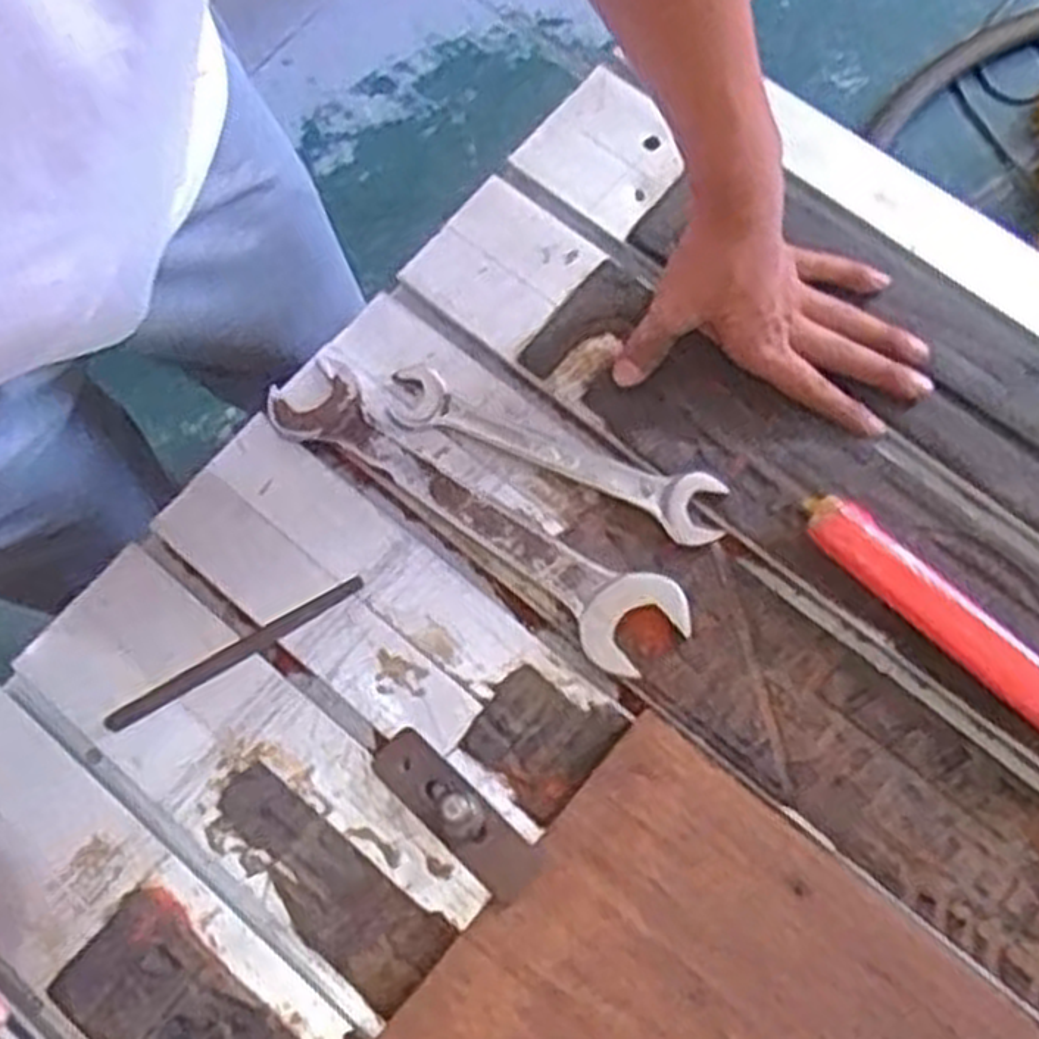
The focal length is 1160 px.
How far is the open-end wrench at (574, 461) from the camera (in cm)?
62.9
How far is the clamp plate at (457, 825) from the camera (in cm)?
56.9
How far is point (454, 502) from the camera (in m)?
0.614
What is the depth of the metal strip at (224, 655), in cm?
60.7
